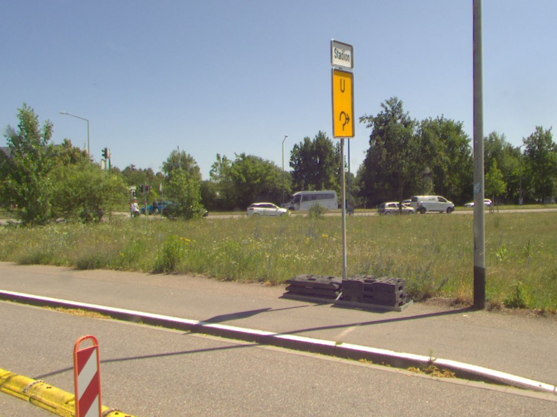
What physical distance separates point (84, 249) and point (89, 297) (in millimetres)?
3522

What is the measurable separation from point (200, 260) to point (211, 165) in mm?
61206

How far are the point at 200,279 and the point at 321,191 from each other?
58091 mm

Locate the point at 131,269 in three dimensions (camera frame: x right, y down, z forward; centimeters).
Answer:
(-301, 121, 1047)

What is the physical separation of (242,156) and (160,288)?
6041cm

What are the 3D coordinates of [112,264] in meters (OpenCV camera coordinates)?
(-3.58, 1.16, 11.00)

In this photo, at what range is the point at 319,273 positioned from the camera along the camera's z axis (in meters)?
8.78

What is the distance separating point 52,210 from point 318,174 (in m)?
47.6

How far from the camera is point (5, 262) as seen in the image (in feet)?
40.9

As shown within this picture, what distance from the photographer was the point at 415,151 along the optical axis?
4241 centimetres

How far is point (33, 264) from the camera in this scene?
11999 mm

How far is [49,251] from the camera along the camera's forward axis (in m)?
12.4

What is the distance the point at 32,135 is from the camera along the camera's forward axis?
25510 mm

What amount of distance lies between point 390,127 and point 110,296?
38956 millimetres

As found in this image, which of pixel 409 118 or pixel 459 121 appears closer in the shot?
pixel 409 118

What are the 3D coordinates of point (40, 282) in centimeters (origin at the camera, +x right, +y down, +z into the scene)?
(-441, 132, 956)

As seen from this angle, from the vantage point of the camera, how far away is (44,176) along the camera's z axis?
2542cm

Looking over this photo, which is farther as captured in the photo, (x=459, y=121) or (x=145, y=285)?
(x=459, y=121)

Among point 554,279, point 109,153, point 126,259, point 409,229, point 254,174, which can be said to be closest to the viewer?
point 554,279

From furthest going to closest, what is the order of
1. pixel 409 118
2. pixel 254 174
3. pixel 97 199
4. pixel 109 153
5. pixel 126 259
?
pixel 254 174
pixel 409 118
pixel 109 153
pixel 97 199
pixel 126 259

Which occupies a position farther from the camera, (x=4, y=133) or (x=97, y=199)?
(x=97, y=199)

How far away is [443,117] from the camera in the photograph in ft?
236

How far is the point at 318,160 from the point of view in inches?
2706
